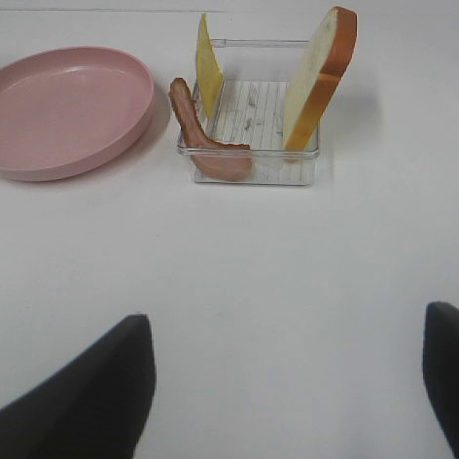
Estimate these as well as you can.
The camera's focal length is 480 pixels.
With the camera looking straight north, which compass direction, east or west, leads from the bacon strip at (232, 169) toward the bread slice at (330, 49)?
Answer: East
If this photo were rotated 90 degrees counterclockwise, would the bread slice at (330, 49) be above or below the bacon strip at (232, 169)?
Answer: Above
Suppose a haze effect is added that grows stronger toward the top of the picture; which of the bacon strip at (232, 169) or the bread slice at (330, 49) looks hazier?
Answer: The bread slice
